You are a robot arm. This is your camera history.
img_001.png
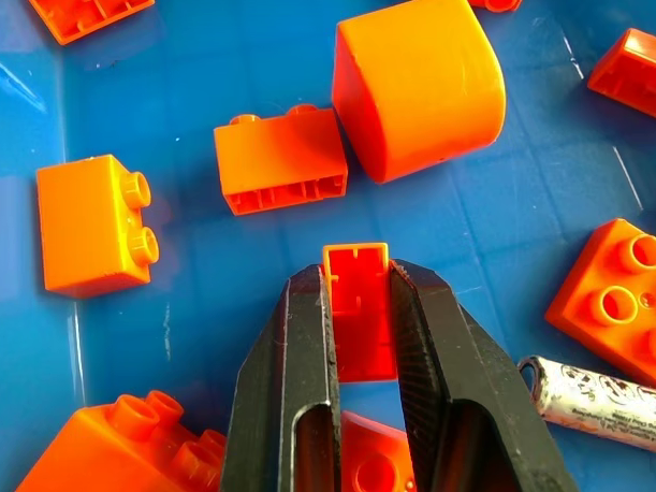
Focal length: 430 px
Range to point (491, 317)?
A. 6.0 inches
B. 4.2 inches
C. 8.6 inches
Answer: B.
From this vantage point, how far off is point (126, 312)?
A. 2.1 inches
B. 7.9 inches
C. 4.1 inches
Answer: C.
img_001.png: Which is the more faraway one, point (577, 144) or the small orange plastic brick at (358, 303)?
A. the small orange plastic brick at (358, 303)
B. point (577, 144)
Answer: B.
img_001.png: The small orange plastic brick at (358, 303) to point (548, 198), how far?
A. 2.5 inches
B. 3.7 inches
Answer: A.
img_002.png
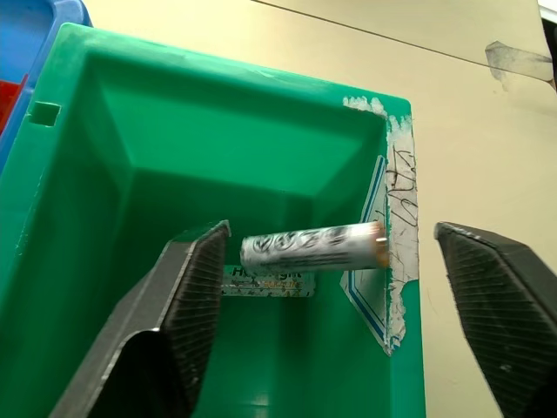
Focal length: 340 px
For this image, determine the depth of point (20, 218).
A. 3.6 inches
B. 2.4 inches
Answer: A.
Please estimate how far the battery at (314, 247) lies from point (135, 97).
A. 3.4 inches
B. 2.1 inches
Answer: A.
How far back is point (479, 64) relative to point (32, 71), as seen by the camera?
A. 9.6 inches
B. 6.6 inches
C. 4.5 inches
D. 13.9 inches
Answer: B.
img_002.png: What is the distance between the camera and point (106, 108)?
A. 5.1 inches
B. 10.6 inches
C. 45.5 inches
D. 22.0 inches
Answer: A.
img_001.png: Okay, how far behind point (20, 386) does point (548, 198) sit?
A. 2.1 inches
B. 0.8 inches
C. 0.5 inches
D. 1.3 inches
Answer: D.
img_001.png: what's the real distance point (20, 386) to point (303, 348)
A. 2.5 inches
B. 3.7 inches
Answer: A.
